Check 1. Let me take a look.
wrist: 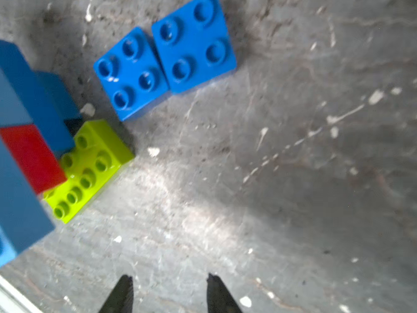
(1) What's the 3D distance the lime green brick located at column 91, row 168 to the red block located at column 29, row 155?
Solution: About 3.4 cm.
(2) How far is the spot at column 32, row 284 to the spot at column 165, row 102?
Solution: Around 20.8 cm, point to point.
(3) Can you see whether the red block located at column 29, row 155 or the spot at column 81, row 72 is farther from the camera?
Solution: That would be the spot at column 81, row 72.
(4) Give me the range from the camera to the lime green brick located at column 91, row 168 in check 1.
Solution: Somewhere near 11.5 cm.
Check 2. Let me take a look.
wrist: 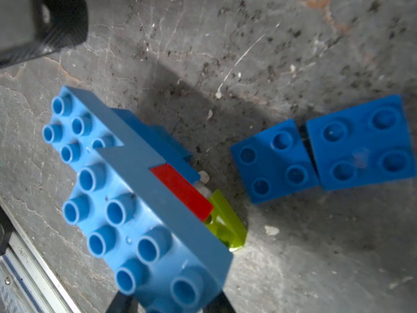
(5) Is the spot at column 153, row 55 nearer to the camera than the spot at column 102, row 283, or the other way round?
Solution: The spot at column 153, row 55 is closer to the camera.
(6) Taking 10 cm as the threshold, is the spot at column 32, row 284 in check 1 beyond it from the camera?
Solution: Yes.
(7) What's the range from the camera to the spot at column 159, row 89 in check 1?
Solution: About 10.2 cm from the camera.
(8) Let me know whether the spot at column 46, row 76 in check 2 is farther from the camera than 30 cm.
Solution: No.
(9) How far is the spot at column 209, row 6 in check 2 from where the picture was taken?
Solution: About 13.1 cm from the camera.
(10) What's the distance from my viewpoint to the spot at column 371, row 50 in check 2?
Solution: Looks like 11.3 cm.
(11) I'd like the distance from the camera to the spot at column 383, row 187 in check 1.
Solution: Around 12.0 cm.
